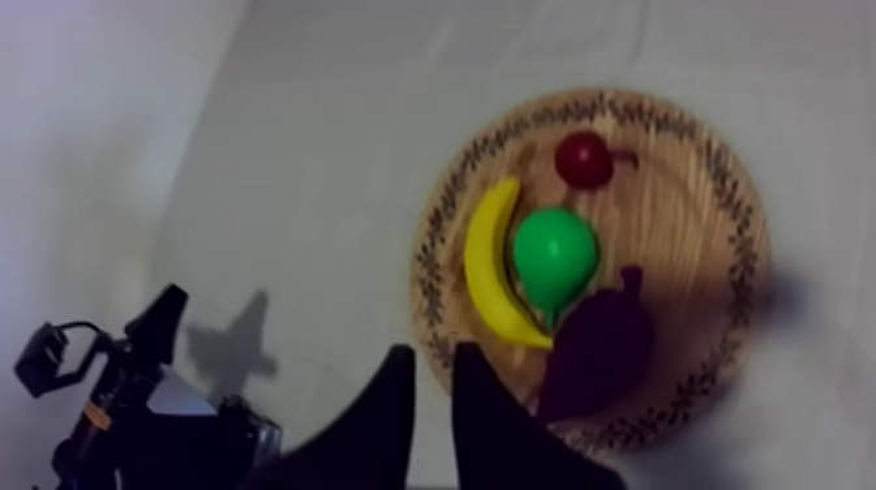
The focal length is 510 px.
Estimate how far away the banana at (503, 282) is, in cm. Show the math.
True span ≈ 13.0 cm
Edges: (485, 194), (516, 343)
Span in pixels = √((516 − 485)² + (343 − 194)²) = 152 px
Distance = focal length × true span / span in pixels = 510 × 13.0 / 152 = 43.6 cm
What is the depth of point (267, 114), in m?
0.693
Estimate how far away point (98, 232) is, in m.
0.729
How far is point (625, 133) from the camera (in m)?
0.412
